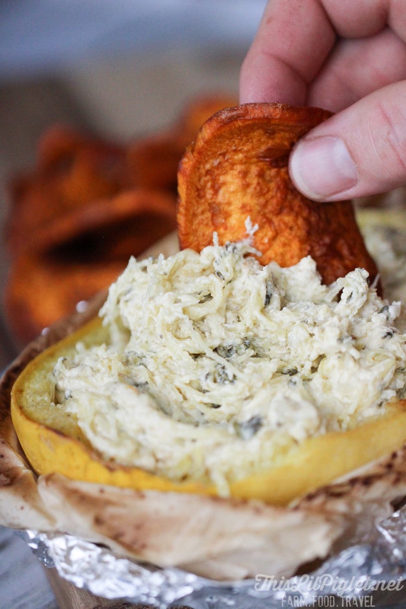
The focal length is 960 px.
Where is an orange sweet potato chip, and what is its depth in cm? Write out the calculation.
Location: (263, 193)
Endpoints: (199, 136), (372, 278)
Size in the image = sqrt((372 - 199)^2 + (278 - 136)^2) = 224 px
Physical size: about 4.7 cm
Distance = focal length * physical size / size in the image = 960 * 4.7 / 224 = 20.1 cm
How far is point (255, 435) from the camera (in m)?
0.17
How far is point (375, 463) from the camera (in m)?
0.17
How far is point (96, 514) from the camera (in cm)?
16.8
